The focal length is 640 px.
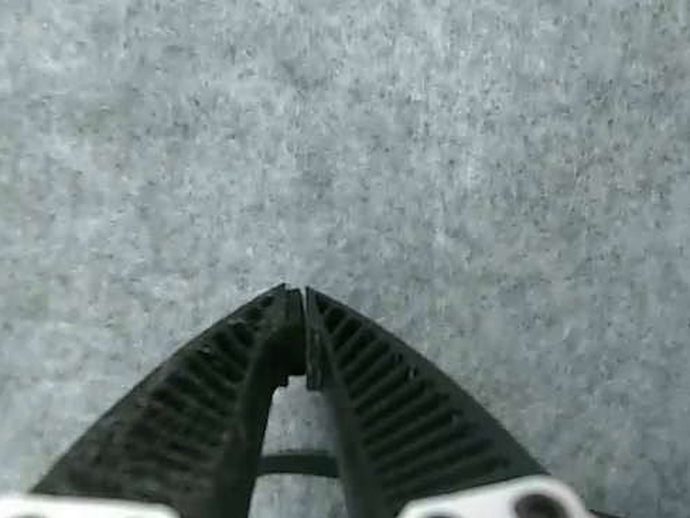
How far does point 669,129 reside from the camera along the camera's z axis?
0.137 metres

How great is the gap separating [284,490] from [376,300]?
42 mm

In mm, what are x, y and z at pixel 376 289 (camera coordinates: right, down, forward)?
(7, 6, 135)

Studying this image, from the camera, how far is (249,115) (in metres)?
0.134

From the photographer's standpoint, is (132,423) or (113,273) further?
(113,273)

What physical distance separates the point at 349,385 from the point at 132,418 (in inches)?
1.28

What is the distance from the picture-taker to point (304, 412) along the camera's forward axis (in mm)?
134

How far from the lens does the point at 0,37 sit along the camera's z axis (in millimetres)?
132

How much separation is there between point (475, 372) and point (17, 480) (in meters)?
0.095

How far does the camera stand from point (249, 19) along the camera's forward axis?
134 mm

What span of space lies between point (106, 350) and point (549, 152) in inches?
3.98

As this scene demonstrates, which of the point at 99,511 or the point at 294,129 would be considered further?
the point at 294,129

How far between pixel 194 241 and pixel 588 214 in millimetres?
84

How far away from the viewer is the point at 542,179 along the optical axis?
13.6cm

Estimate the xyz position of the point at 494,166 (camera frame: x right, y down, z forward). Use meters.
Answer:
(0.032, -0.020, 0.136)

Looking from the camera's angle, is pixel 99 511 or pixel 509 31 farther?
pixel 509 31

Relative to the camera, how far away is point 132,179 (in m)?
0.133

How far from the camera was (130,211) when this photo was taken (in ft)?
0.437

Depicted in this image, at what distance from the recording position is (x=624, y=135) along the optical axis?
137 millimetres

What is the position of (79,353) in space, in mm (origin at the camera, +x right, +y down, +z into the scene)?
(-54, 19, 133)

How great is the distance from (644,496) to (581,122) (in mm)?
80
